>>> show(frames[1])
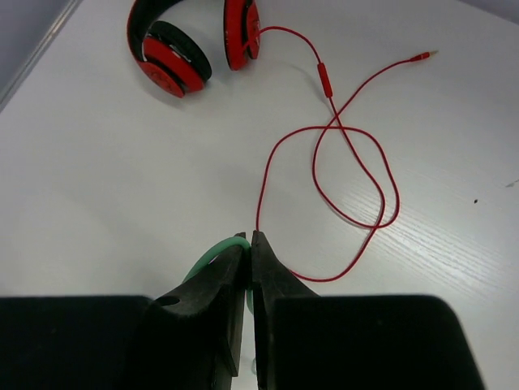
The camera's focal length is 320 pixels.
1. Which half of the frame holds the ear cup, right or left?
left
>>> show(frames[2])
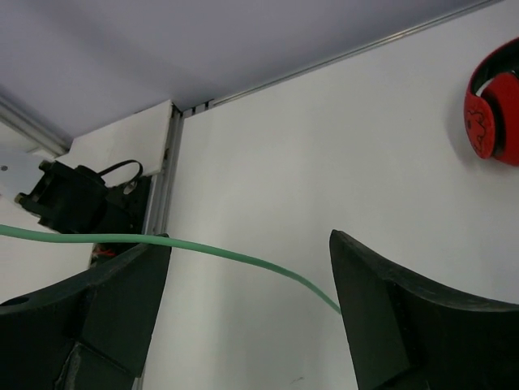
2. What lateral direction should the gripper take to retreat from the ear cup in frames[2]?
left
